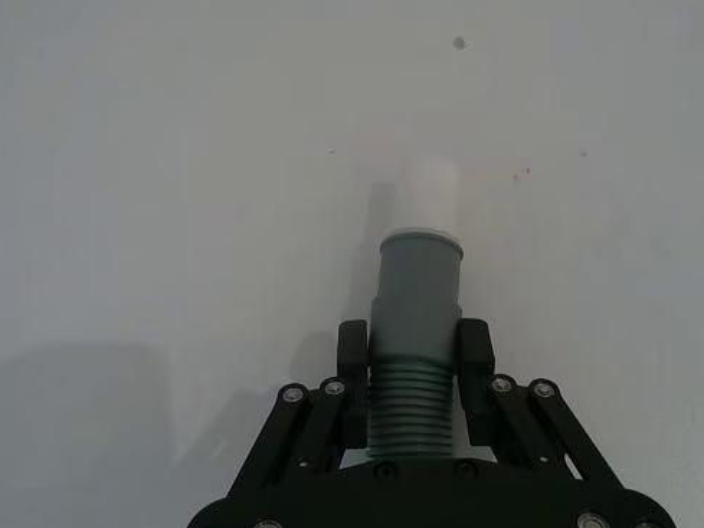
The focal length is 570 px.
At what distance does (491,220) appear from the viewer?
199mm

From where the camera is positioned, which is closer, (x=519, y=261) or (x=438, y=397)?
(x=438, y=397)

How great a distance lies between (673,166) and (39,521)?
24.2 cm

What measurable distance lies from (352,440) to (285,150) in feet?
0.399

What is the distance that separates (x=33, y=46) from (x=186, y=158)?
0.106 metres

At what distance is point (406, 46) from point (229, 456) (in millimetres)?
176

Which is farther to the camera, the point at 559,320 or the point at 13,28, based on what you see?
the point at 13,28

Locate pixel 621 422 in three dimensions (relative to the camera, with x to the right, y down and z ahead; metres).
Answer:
(0.081, 0.048, 0.163)

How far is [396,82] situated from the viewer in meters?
0.233

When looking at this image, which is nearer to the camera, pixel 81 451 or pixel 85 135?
pixel 81 451

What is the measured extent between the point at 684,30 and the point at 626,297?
126mm

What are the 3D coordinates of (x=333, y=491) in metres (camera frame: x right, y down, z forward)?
(-0.003, 0.044, 0.109)

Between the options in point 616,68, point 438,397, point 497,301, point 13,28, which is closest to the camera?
point 438,397

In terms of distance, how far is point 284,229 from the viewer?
0.210 m

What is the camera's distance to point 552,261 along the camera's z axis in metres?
0.189

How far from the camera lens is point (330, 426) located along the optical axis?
5.51 inches

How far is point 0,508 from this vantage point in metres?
0.180

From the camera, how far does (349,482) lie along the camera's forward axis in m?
0.110

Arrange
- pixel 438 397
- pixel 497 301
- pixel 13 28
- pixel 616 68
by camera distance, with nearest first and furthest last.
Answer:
1. pixel 438 397
2. pixel 497 301
3. pixel 616 68
4. pixel 13 28

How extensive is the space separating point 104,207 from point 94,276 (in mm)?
29

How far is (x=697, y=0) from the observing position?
23.2cm

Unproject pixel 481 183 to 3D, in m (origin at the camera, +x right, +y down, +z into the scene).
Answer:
(0.048, -0.030, 0.207)

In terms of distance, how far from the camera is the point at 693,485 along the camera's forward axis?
15.3cm
